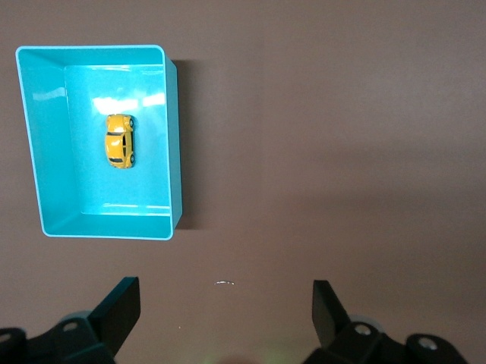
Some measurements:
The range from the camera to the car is 549 millimetres.
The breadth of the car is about 48 millimetres.
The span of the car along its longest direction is 101 millimetres.
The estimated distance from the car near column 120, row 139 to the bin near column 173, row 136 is 108 millimetres.
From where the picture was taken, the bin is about 526 millimetres away.
